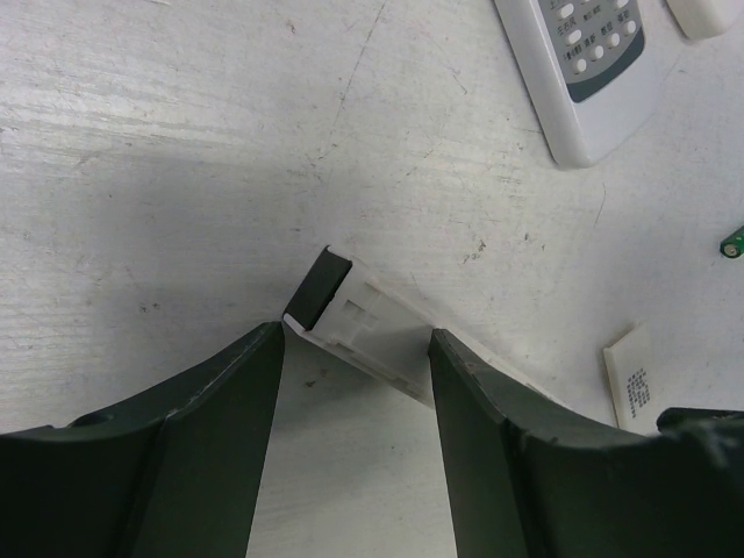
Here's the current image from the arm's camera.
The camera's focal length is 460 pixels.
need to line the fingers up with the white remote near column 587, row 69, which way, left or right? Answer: Right
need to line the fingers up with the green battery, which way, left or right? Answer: Right
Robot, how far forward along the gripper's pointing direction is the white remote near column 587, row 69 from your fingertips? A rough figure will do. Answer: 0.09 metres
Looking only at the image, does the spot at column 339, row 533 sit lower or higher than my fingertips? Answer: Lower
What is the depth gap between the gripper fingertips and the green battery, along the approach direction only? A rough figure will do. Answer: 0.10 metres
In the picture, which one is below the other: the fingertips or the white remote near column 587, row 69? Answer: The fingertips
